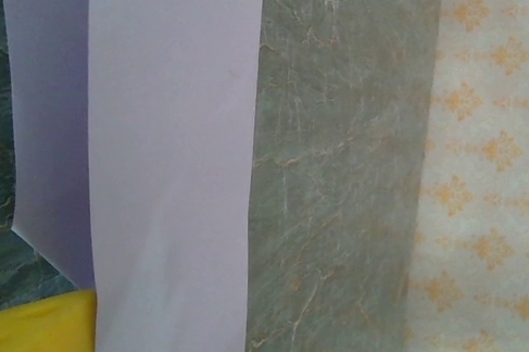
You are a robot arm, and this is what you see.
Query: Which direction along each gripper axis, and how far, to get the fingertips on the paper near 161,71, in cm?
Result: Looks like 4.9 cm left, 3.9 cm up and 5.0 cm forward.
